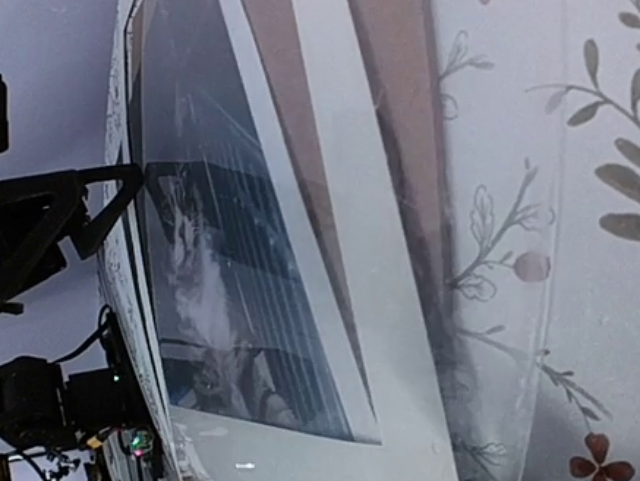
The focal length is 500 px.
- the surface at (255,324) to the surface at (631,436) dist: 14 centimetres
- the surface at (344,229) distance to camera: 13 centimetres
- estimated depth of the surface at (154,156): 29 centimetres
- greater camera distance (the surface at (437,157), the surface at (631,436)): the surface at (437,157)
- d(the surface at (504,332), the surface at (154,156)): 26 centimetres
- foreground pick, the surface at (504,332) vs the surface at (255,324): the surface at (504,332)
- distance from camera to the surface at (519,442): 9 centimetres
